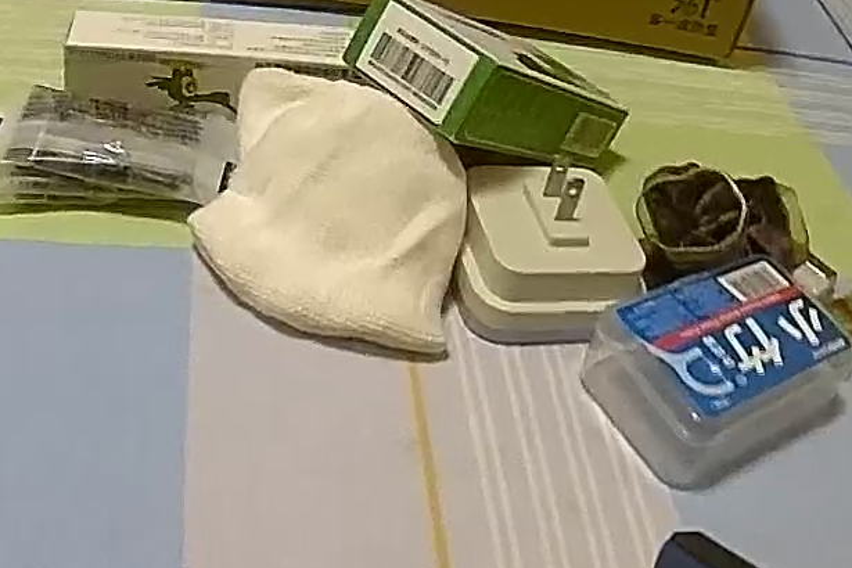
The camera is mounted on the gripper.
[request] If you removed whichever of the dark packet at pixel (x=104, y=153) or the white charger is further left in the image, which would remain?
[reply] the white charger
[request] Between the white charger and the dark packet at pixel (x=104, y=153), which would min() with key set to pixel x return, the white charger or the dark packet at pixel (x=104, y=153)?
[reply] the dark packet
